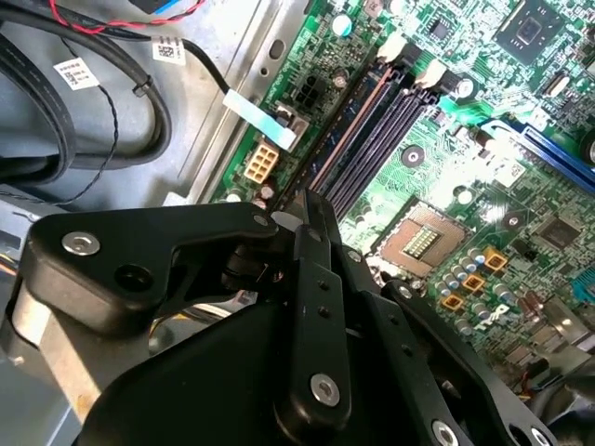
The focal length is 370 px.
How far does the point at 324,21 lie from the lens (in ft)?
0.52

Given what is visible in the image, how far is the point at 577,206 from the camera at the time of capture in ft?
0.68

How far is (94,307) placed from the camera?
0.210 ft

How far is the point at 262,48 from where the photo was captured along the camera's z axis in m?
0.17

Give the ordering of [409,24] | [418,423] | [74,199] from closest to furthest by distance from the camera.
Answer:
[418,423]
[409,24]
[74,199]

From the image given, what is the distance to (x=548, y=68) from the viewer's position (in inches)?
6.67

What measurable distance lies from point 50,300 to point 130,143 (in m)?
0.15

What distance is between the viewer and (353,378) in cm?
7.7

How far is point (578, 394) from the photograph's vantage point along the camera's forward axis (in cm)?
19.5

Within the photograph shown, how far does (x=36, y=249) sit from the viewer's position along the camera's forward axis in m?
0.06

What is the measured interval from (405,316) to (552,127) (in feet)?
0.47

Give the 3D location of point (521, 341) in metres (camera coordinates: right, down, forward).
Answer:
(0.160, 0.085, 0.259)

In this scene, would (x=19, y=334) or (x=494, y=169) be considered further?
(x=494, y=169)

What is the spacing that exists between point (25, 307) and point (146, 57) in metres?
0.14

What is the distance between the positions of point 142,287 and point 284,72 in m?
0.13

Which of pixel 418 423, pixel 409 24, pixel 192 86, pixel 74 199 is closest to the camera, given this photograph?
pixel 418 423

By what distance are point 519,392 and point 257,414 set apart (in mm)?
247

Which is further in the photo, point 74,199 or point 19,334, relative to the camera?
point 74,199

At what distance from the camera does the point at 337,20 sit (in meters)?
0.15

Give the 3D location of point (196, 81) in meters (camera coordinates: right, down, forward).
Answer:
(-0.051, -0.072, 0.186)

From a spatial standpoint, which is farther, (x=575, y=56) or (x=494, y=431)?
(x=575, y=56)

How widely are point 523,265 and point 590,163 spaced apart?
0.07 metres

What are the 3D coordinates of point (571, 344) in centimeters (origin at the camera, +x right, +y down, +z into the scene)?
(16.6, 7.4, 22.0)
